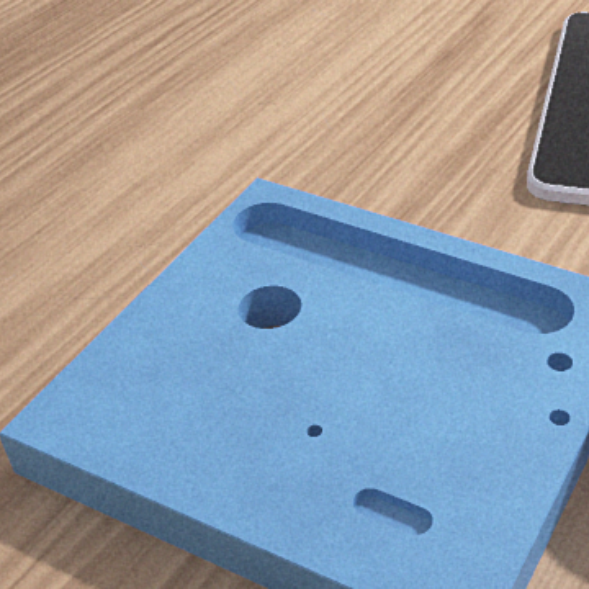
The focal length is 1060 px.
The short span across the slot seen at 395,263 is 1.0 inches.
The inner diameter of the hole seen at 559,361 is 0.3 inches.
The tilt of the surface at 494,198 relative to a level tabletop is 0°.
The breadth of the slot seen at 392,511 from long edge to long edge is 0.4 inches.
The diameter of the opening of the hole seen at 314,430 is 0.2 inches.
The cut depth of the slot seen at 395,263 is 0.4 inches.
